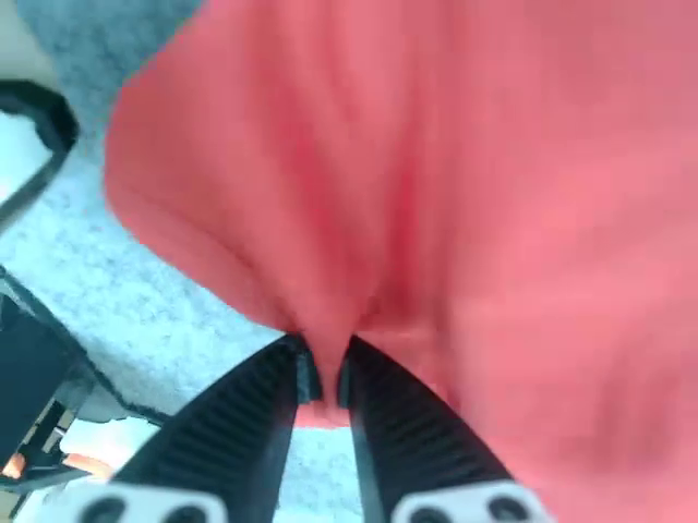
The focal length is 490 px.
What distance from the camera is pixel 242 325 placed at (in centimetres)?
15.4

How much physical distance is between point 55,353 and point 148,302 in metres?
0.062

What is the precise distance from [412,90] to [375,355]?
6.2cm

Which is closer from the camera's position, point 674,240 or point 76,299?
point 674,240

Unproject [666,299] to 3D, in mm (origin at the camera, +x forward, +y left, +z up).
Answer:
(109, -68, -8)

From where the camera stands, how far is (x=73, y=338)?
0.183 m

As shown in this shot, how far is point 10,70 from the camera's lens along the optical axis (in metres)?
0.100

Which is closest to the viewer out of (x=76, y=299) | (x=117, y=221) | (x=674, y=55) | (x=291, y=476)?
(x=674, y=55)

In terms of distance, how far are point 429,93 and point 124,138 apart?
63 millimetres

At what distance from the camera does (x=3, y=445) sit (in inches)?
6.60

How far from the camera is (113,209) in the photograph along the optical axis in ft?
0.399

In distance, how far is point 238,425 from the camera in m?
0.094

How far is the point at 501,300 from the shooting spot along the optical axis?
0.374 ft

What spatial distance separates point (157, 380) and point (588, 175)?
174 millimetres

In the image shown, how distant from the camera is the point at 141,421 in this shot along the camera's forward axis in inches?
8.86

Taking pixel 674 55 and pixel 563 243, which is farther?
pixel 563 243

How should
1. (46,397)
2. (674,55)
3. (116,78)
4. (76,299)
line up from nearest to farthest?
(674,55) → (116,78) → (76,299) → (46,397)

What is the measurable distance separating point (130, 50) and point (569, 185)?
8.4 cm

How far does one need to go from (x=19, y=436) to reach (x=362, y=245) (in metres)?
0.148

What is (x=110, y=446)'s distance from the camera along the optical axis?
0.752ft

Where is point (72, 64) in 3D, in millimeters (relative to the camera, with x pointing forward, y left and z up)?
(93, 54, 37)

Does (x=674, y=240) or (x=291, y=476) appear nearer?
(x=674, y=240)

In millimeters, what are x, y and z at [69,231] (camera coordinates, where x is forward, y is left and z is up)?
(133, 78, 8)
